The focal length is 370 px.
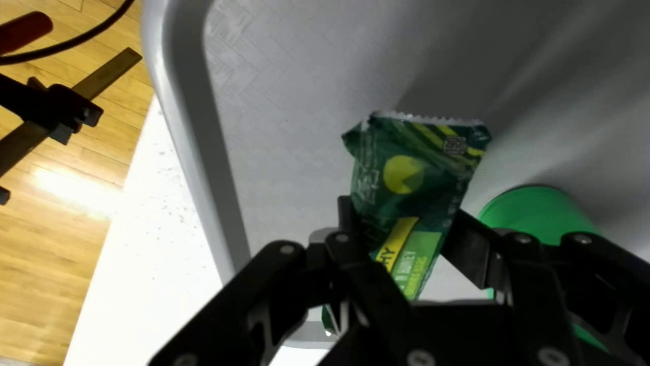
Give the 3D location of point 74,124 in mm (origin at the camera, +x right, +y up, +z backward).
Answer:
(-216, 50, -318)

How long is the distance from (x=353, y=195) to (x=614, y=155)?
0.481ft

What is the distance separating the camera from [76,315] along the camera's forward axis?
2.19 meters

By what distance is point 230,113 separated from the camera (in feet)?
0.63

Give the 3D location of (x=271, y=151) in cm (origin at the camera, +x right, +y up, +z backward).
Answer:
(-3.1, 1.7, -20.6)

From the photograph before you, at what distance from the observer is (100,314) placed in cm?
33.0

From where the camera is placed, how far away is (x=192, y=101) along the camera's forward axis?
0.577 ft

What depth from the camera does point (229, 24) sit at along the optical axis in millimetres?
162

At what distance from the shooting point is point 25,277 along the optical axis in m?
1.95

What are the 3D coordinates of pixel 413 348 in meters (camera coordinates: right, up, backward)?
(0.017, -0.032, -0.073)

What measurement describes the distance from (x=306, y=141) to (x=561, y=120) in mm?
127

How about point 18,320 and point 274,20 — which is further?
point 18,320

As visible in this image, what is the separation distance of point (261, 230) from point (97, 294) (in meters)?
0.17

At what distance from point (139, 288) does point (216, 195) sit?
0.15m

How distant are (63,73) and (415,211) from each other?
4.380ft

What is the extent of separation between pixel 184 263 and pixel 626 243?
0.989ft

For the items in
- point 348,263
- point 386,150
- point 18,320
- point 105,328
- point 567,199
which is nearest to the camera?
point 348,263

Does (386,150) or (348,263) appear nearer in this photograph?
(348,263)

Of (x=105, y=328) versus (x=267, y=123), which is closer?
(x=267, y=123)

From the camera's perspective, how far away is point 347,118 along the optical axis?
7.49 inches

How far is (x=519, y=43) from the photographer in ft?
0.53

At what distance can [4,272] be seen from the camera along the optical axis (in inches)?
75.58

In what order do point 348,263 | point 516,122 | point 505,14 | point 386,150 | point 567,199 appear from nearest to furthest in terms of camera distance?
point 348,263
point 386,150
point 505,14
point 516,122
point 567,199
